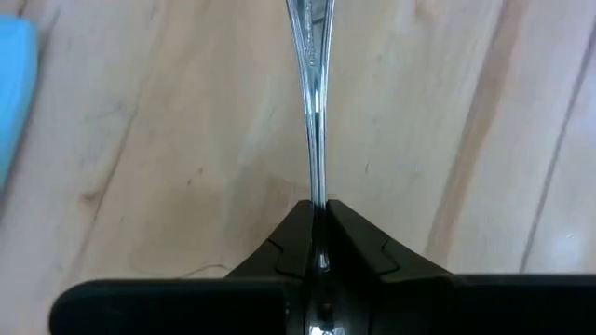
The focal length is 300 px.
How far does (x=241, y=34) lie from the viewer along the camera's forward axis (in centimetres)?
12.5

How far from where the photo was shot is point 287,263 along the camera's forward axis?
6.4 cm

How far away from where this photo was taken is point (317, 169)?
0.347 ft

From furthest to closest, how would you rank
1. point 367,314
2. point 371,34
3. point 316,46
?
1. point 371,34
2. point 316,46
3. point 367,314

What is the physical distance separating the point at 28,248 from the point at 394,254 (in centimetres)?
13.8

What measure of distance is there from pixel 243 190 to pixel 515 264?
4.87 inches

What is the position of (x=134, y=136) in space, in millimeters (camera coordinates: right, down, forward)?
(-65, -12, 121)

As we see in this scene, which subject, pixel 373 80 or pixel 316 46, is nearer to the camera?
pixel 316 46

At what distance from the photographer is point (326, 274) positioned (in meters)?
0.094

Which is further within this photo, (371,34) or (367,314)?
(371,34)

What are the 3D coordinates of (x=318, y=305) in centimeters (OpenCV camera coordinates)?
(0.7, 4.5, 9.7)

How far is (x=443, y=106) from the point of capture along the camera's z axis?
0.131 m

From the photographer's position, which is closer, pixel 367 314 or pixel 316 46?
pixel 367 314

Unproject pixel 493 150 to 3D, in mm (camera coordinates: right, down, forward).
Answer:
(86, -7, 132)

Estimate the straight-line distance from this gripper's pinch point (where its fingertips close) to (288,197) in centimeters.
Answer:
2.2

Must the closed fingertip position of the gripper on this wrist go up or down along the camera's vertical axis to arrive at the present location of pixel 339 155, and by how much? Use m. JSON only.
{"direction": "up", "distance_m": 0.023}

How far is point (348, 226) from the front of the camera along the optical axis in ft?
0.278

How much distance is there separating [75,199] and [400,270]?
0.406 ft

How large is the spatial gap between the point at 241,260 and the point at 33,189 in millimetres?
86

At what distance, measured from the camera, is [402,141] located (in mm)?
129

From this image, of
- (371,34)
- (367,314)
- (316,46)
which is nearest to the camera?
(367,314)

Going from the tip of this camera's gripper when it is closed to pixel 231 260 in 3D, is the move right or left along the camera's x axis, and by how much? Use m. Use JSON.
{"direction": "left", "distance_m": 0.037}

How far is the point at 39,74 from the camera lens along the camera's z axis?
0.118m

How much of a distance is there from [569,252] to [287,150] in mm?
134

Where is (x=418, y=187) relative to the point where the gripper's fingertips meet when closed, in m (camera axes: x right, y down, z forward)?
(0.042, -0.010, 0.021)

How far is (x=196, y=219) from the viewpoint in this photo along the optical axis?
0.404ft

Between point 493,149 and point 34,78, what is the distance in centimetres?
18.8
